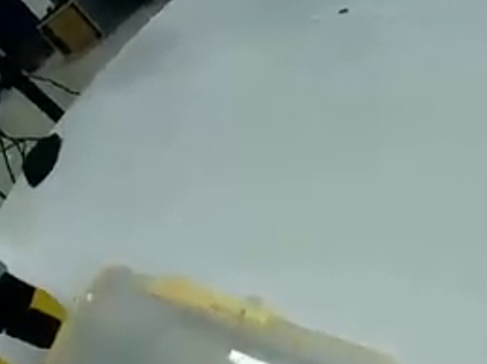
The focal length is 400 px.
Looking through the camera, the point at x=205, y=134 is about 362 millimeters away.
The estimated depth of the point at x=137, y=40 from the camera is 692 millimeters.
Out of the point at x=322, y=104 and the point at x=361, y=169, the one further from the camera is the point at x=322, y=104.
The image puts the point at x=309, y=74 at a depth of 346 millimeters.
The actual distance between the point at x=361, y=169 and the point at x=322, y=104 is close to 83 millimeters.
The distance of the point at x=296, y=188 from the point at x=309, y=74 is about 132 millimeters.
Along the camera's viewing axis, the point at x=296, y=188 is 266 millimeters out.
